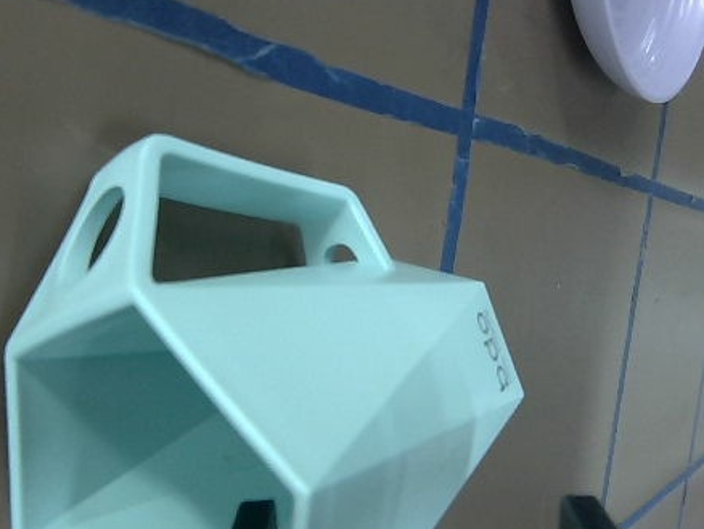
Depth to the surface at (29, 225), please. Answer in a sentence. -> The surface at (29, 225) sits about 5.9 inches away.
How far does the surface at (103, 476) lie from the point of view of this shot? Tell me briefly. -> Approximately 6.8 inches.
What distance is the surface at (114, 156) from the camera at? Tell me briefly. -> Approximately 6.4 inches.
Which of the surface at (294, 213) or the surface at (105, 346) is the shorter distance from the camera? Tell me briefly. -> The surface at (105, 346).
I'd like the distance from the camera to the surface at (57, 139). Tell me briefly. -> About 6.0 inches from the camera.
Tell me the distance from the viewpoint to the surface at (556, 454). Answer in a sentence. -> It's 16.0 inches away.
